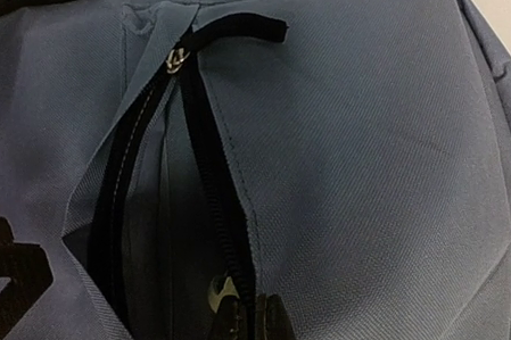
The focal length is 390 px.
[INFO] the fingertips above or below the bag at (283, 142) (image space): below
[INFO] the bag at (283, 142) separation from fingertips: 7.3 cm
